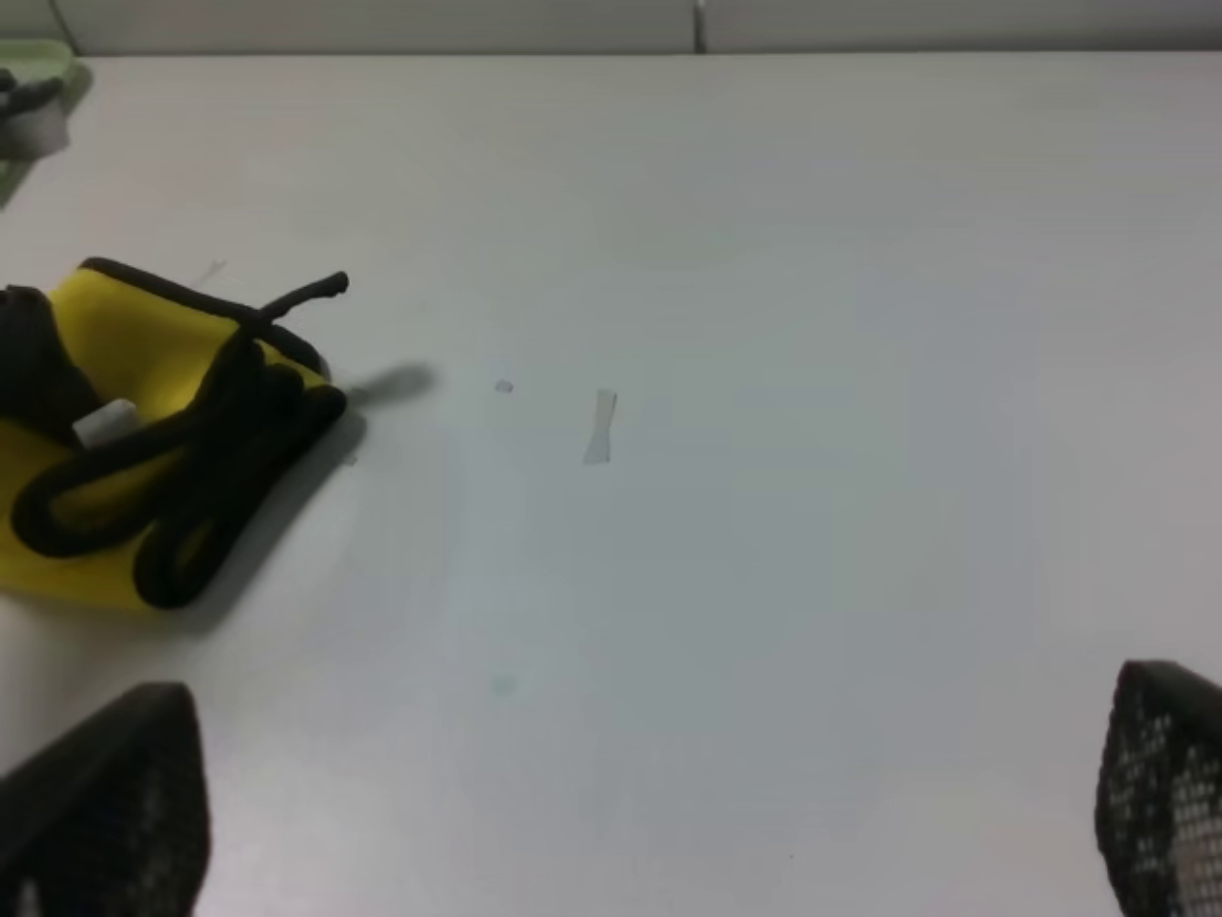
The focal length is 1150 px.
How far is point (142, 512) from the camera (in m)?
0.37
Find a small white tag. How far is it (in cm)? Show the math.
Pixel: (117, 419)
Edges: (78, 439), (135, 411)
Size in the image = √((135 - 78)² + (439 - 411)²) = 64 px
True size ≈ 2.0 cm
Distance from the camera = focal length · true size / size in the image = 1150 · 2.0 / 64 = 35.9 cm
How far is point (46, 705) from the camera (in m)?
0.39
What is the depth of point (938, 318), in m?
0.46
